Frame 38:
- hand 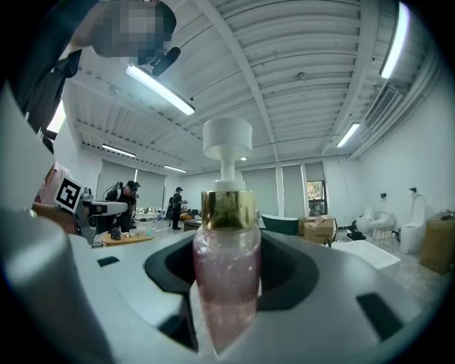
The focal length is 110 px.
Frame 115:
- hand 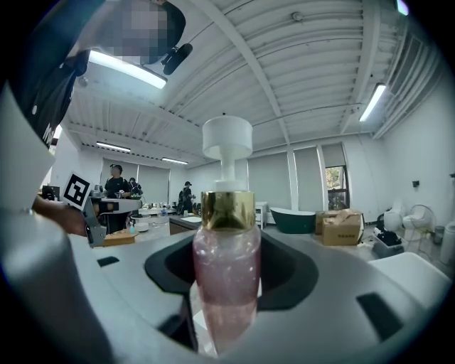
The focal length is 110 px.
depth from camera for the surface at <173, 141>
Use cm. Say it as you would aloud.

three hundred twenty-six centimetres

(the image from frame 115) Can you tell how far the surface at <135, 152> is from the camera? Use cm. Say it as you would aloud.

three hundred seventy-one centimetres

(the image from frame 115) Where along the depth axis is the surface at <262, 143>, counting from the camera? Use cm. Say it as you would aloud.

three hundred fifty-eight centimetres

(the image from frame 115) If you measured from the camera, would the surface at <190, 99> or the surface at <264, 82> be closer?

the surface at <264, 82>

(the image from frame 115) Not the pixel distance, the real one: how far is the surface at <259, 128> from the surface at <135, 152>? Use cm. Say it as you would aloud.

five hundred centimetres

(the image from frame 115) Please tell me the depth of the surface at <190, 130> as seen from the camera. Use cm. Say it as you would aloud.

two hundred thirty-nine centimetres

